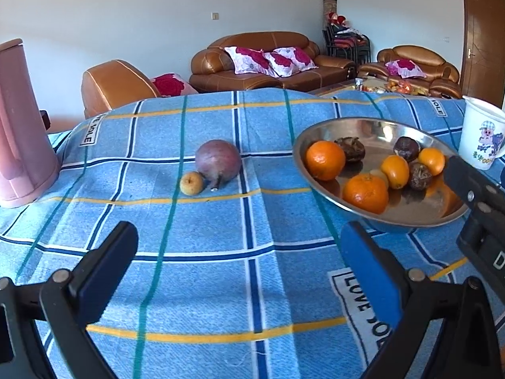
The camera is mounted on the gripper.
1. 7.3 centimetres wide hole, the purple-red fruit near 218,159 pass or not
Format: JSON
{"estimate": true}
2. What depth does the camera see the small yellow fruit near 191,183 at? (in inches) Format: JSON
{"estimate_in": 10.2}
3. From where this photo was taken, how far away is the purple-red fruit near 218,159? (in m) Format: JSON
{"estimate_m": 0.263}
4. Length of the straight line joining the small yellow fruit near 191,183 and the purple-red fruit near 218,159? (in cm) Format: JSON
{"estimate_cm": 3.9}
